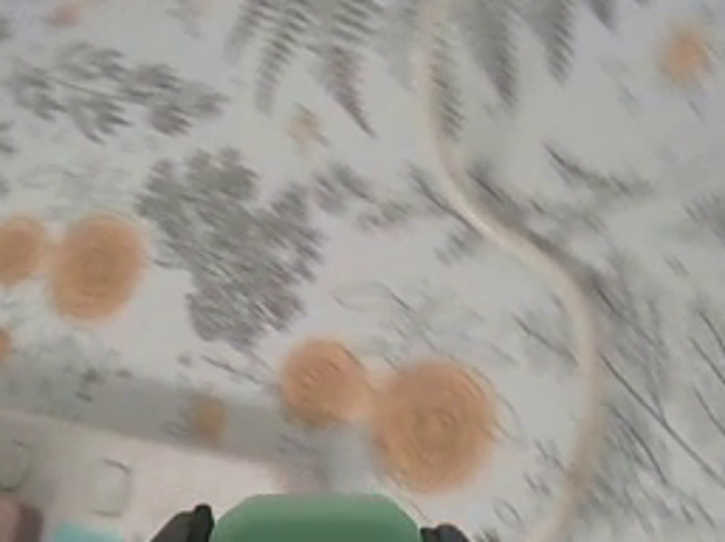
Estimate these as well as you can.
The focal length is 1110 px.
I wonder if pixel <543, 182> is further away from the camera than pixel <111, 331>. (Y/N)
N
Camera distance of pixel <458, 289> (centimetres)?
The range from the camera to pixel <458, 289> is 34.2 centimeters.
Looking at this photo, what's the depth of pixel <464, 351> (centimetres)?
Pixel <464, 351> lies at roughly 33.5 centimeters from the camera.
